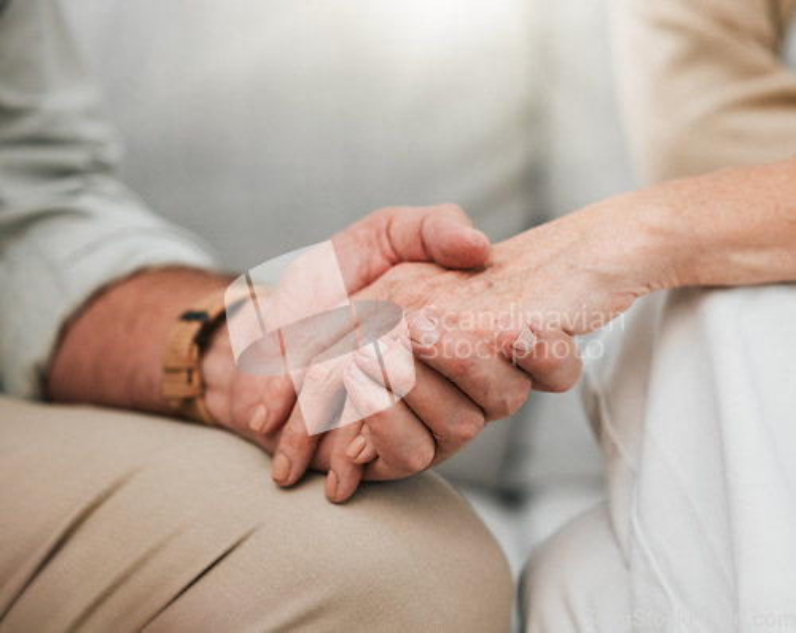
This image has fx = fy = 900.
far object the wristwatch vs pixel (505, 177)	Pixel (505, 177).
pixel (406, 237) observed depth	0.418 m.
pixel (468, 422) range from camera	0.367 m.
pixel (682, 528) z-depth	0.359 m.
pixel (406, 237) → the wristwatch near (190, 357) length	0.119 m.
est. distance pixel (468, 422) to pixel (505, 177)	0.258 m.
